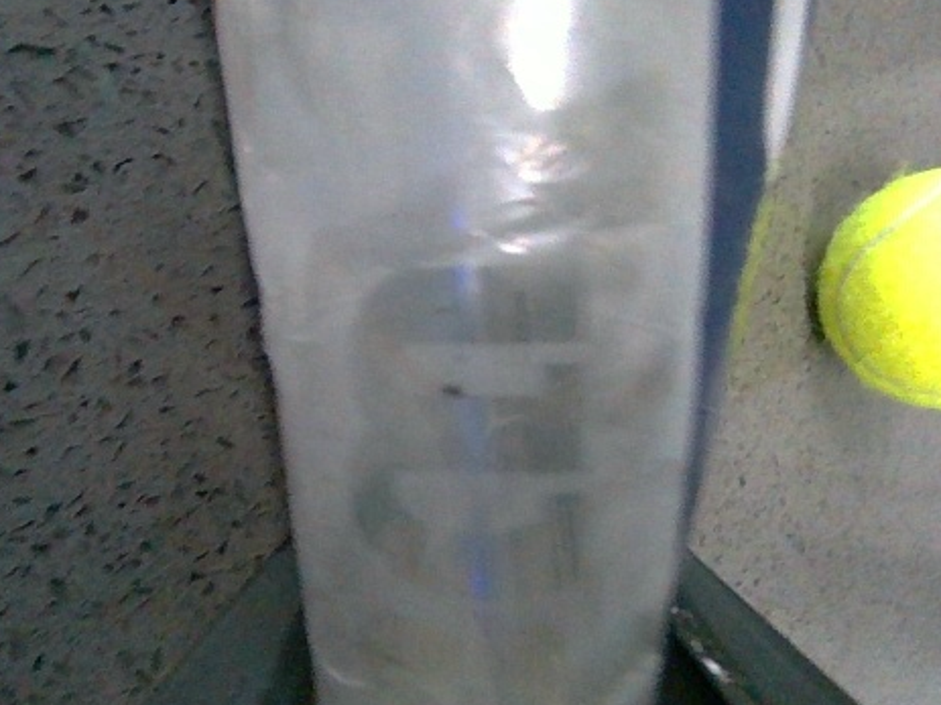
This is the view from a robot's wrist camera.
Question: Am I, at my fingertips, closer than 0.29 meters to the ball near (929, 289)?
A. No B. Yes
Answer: B

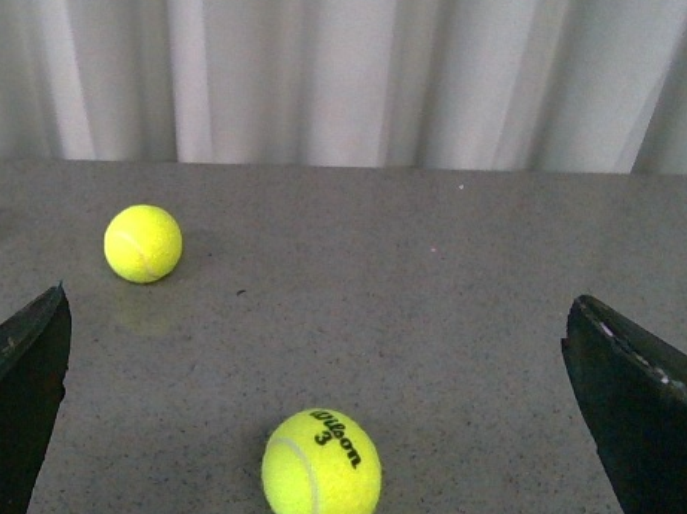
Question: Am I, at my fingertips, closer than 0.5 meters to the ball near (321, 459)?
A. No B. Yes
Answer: B

